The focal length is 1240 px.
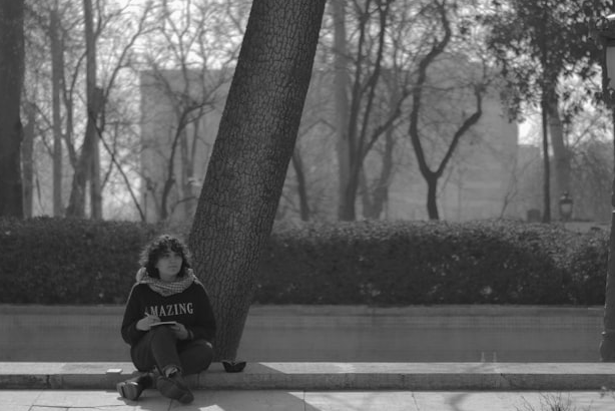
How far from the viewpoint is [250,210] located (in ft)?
32.4

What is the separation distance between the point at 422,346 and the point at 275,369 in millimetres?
6452

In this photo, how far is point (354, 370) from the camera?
30.7 feet

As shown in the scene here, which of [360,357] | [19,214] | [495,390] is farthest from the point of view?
[19,214]

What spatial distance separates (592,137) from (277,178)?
4135cm

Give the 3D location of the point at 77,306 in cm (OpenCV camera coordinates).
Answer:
(-299, 131, 1625)

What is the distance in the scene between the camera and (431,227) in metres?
17.1

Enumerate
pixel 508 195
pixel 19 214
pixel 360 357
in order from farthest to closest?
pixel 508 195, pixel 19 214, pixel 360 357

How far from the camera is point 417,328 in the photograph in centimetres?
1571

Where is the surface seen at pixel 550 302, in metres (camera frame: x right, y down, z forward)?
(3.22, 1.28, 16.41)

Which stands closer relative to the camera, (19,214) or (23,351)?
(23,351)

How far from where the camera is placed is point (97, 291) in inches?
659

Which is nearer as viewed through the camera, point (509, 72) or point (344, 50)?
point (509, 72)

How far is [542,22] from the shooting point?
2517 cm

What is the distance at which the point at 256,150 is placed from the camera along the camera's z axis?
9.79m

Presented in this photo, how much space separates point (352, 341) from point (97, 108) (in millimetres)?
20962

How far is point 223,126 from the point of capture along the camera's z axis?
9.88 meters

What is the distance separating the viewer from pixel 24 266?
1679 centimetres

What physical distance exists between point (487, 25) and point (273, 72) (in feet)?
57.4

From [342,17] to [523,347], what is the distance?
17.7 meters

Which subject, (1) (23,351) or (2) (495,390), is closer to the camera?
(2) (495,390)

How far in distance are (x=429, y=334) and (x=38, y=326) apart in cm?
495

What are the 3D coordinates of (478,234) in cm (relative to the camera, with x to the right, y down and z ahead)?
(230, 38, 1668)
